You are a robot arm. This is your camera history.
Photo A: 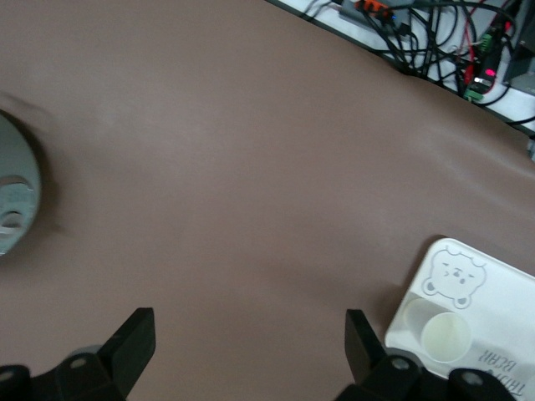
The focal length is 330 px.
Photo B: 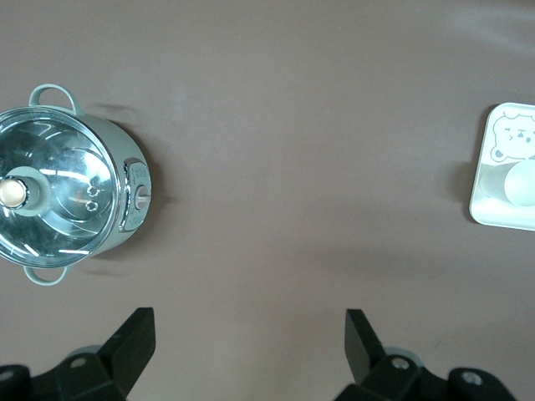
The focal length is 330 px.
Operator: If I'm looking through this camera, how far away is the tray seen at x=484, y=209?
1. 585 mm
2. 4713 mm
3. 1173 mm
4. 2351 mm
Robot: 1
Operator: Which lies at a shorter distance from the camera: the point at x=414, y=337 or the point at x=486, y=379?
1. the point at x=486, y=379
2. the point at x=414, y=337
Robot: 1
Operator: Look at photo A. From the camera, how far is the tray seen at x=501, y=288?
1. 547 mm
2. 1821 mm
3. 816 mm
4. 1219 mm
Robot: 1
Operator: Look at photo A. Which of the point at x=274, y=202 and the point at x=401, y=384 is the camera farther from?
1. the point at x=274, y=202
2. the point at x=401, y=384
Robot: 1
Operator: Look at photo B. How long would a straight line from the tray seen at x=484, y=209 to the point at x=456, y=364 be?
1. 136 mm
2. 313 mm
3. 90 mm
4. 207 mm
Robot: 2
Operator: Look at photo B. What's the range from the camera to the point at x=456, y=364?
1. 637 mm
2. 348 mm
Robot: 1
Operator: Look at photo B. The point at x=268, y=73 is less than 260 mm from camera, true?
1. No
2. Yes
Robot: 1
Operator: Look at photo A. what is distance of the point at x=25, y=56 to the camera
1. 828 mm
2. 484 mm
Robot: 2
